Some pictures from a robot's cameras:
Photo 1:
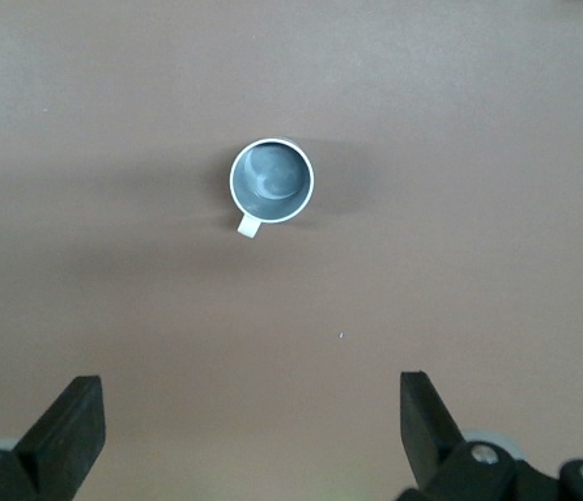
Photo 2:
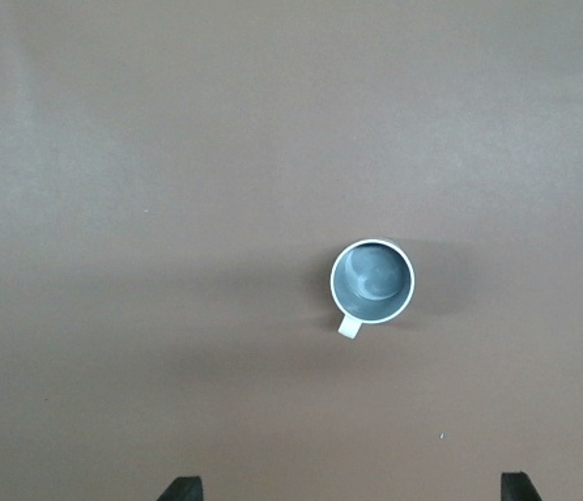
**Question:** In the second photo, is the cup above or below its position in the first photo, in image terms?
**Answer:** below

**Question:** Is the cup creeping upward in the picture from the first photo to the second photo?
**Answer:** no

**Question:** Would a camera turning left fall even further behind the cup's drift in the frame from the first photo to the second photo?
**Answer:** yes

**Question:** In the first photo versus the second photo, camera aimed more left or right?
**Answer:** right

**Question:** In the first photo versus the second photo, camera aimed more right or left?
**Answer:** right

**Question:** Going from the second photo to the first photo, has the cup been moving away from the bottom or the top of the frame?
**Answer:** the bottom

